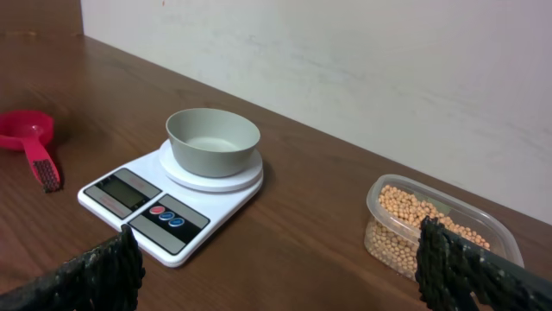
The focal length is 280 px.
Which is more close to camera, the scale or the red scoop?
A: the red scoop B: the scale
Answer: B
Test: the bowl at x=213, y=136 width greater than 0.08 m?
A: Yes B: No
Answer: A
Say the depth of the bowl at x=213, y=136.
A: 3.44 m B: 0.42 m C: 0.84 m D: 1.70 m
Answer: B
